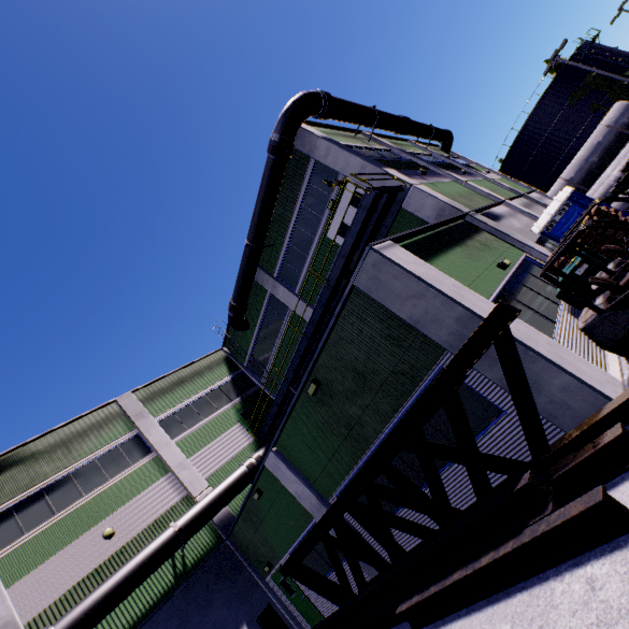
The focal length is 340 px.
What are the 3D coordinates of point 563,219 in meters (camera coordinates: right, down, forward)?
(8.83, -3.36, 12.54)

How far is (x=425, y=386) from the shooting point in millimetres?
7850

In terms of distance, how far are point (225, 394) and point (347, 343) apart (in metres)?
16.5

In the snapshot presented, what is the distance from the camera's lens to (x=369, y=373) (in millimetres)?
8581

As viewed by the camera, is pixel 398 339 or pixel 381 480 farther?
pixel 381 480

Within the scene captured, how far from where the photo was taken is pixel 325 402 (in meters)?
9.80

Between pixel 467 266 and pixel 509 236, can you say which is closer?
pixel 467 266

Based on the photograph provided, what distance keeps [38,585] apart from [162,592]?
468cm

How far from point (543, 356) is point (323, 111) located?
585 inches

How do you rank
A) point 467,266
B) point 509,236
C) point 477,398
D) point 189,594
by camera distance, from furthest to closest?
point 189,594 → point 509,236 → point 467,266 → point 477,398

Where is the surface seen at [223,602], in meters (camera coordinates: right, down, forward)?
(-3.94, 12.34, 14.59)

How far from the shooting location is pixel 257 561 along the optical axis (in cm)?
1550

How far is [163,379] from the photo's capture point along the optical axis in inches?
868

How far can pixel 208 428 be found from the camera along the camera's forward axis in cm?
2048

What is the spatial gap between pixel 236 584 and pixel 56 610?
22.3ft

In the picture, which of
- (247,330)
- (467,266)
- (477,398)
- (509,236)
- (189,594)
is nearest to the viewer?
(477,398)

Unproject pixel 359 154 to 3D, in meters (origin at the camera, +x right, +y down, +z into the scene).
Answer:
(2.01, -7.24, 15.64)

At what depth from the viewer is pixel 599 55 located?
42.3m

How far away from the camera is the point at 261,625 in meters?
14.3

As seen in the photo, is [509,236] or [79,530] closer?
[509,236]

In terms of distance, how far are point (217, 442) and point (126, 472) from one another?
4851 mm

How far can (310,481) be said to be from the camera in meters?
11.3

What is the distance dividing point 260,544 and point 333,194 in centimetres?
1617
